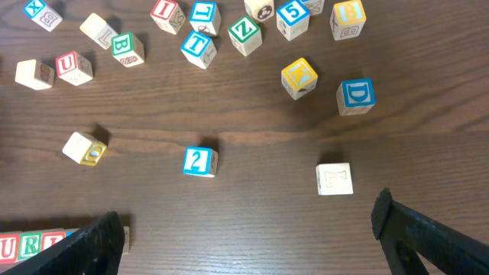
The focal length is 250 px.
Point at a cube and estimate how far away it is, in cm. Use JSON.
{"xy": [348, 17], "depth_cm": 28.0}
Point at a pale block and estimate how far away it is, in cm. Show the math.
Position in the image: (333, 174)
Edges: (317, 180), (351, 178)
Span in pixels = √((351 − 317)² + (180 − 178)²) = 34 px
Actual span ≈ 3.2 cm
Depth = focal length × actual span / span in pixels = 250 × 3.2 / 34 = 23.5 cm
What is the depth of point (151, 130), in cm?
32.2
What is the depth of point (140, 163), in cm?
31.4
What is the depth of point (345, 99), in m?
0.26
